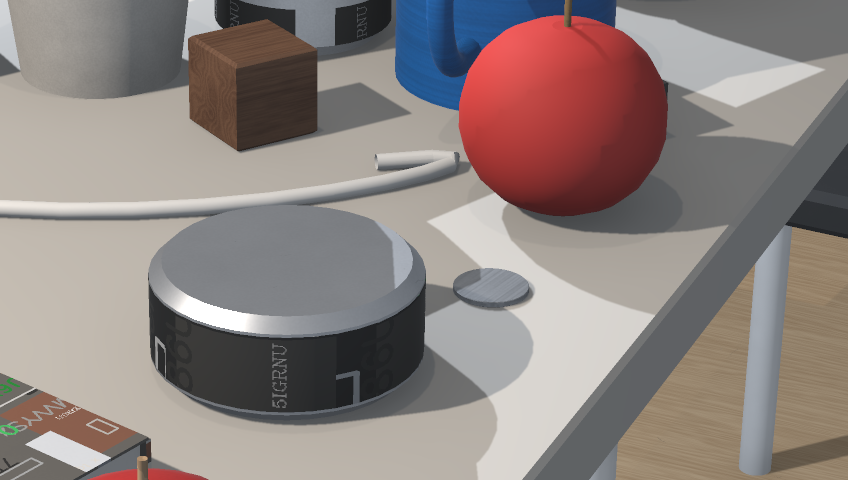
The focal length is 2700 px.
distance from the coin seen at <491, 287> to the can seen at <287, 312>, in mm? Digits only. 110
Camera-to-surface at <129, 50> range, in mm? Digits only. 1016
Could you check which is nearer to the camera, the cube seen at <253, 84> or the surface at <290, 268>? surface at <290, 268>
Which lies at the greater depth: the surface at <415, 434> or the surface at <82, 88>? surface at <82, 88>
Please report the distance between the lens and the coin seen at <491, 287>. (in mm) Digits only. 883
